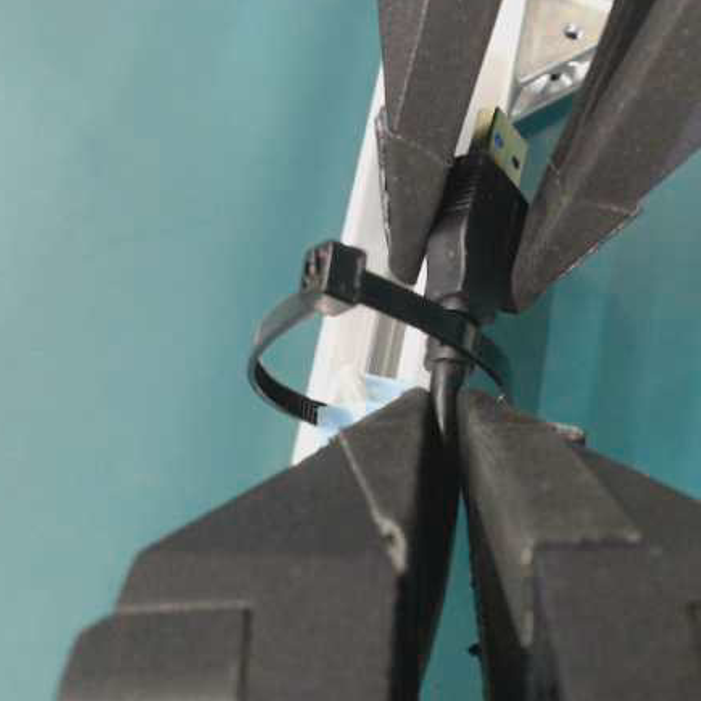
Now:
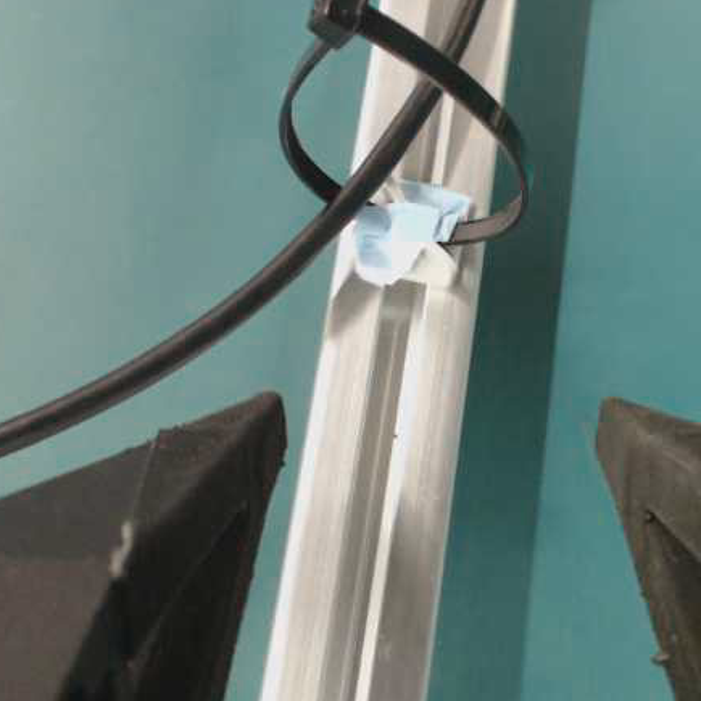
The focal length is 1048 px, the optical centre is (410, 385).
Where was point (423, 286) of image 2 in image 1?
hidden
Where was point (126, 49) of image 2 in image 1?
[85, 199]
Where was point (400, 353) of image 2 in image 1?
hidden
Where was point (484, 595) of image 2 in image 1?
out of view
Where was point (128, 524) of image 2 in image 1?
on the gripper
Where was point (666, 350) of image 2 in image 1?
hidden
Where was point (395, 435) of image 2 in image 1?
hidden
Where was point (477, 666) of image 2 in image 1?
out of view
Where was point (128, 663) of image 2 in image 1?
on the gripper
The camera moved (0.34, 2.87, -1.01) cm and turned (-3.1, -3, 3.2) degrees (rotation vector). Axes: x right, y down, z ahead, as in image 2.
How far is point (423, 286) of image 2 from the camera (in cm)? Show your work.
Same point in image 1: hidden, so can't triangulate
Depth by eye ≈ 20.8 cm
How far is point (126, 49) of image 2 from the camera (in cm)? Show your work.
Same point in image 1: (85, 199)
Lens distortion: small
With the camera's turn undone = (85, 199) rotated by (3.1, 3, -3.2) degrees = (130, 160)
Shift in y = 160 - 49 = 111 px
Pixels from centre = 160 - 385 = -225 px
Depth = (focal length × move down - pixels from centre × move ahead) / shift = (1048 × 2.87 - (-225) × (-1.01)) / 111 = (3007.76 - 227.25) / 111 = 2780.51 / 111 = 25.0 cm
